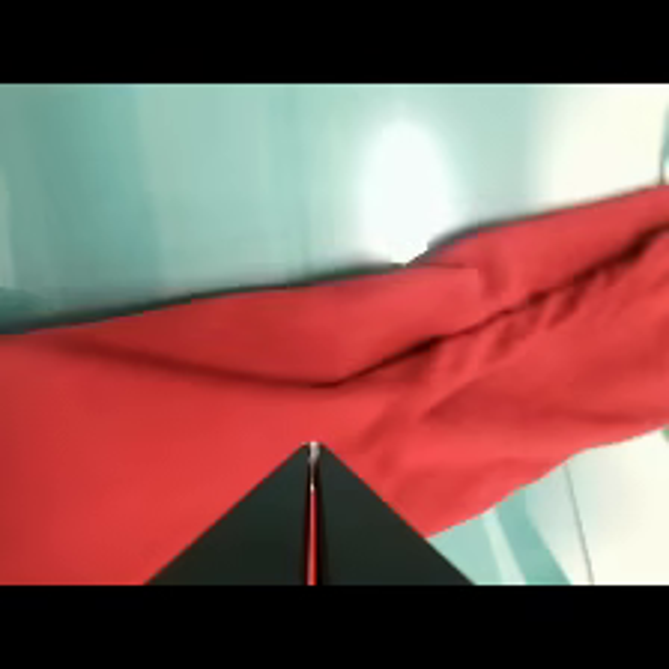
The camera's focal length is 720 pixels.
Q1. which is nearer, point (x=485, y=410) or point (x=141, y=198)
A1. Point (x=141, y=198)

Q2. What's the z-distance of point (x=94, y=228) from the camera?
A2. 277 millimeters

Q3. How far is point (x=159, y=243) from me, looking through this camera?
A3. 291 millimeters

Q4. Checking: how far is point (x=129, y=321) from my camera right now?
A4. 284 millimeters

